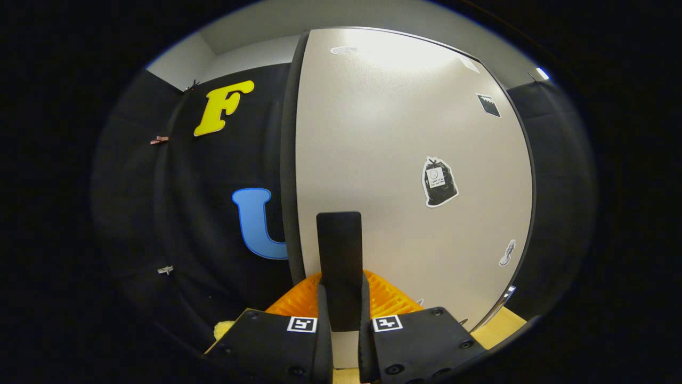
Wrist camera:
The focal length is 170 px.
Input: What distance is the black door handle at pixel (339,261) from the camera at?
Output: 11.1 centimeters
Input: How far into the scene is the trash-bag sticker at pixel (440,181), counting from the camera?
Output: 14.8 centimeters
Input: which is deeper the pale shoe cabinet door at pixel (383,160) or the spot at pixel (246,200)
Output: the spot at pixel (246,200)
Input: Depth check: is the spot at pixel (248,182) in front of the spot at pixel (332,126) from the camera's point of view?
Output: no
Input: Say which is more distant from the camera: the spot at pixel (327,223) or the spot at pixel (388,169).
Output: the spot at pixel (388,169)
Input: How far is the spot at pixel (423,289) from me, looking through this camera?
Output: 15.6 centimeters
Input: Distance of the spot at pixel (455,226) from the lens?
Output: 15.4 centimeters
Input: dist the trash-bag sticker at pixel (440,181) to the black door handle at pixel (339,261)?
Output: 12.1 centimeters
